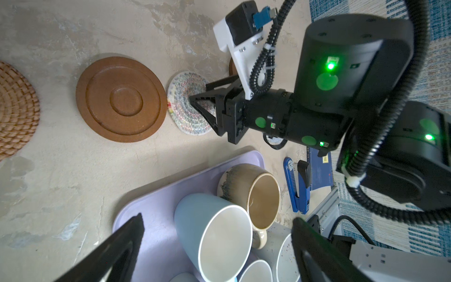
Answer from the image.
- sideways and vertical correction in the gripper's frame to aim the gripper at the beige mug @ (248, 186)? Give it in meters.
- The in-plane displacement from the gripper axis to the beige mug @ (248, 186) amounts to 0.045 m right and 0.081 m down.
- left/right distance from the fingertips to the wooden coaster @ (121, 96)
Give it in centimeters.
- About 13.0 cm left.
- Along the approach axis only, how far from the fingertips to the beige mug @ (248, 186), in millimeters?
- About 117 mm, forward only.
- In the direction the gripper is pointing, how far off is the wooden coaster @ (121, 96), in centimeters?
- About 15.0 cm, forward only.
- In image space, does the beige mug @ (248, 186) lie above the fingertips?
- Yes.
